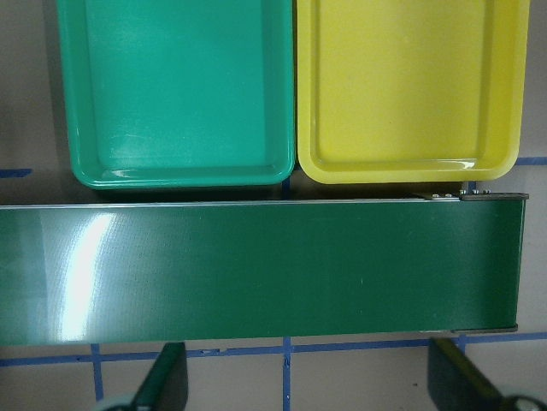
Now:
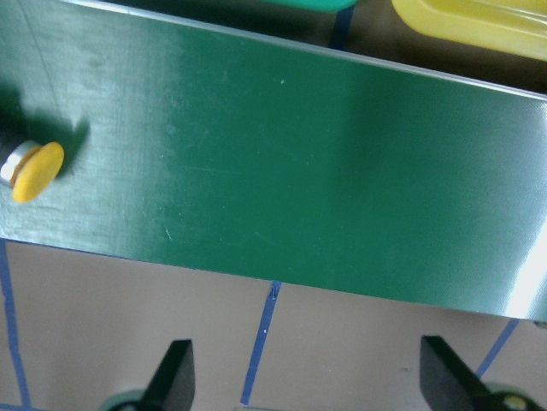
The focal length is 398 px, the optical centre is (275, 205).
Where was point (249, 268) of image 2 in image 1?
[264, 331]
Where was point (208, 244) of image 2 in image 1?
[237, 321]
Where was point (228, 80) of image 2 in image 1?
[233, 227]
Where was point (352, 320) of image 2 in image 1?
[348, 372]
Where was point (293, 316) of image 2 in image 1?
[305, 379]
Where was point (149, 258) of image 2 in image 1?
[204, 338]
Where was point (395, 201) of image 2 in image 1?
[335, 270]
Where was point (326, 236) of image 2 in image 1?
[303, 300]
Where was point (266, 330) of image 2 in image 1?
[288, 396]
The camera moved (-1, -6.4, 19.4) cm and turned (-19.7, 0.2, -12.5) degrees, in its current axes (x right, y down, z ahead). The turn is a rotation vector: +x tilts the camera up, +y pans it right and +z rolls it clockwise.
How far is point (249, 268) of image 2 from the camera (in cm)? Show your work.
Same point in image 1: (264, 331)
Lens distortion: small
Corrected for the turn = (264, 331) rotated by (19.7, -0.2, 12.5) degrees = (252, 186)
Disparity in y = 186 - 268 = -82 px
Pixels from centre = 186 - 205 = -19 px
Depth = (focal length × move down - pixels from centre × move ahead) / disparity = (398 × (-6.4) - (-19) × 19.4) / (-82) = (-2547.2 - (-368.6)) / (-82) = -2178.6 / (-82) = 26.6 cm
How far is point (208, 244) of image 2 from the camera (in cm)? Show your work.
Same point in image 1: (237, 321)
Lens distortion: small
Corrected for the turn = (237, 321) rotated by (19.7, -0.2, 12.5) degrees = (228, 171)
Disparity in y = 171 - 244 = -73 px
Pixels from centre = 171 - 205 = -34 px
Depth = (focal length × move down - pixels from centre × move ahead) / disparity = (398 × (-6.4) - (-34) × 19.4) / (-73) = (-2547.2 - (-659.6)) / (-73) = -1887.6 / (-73) = 25.9 cm
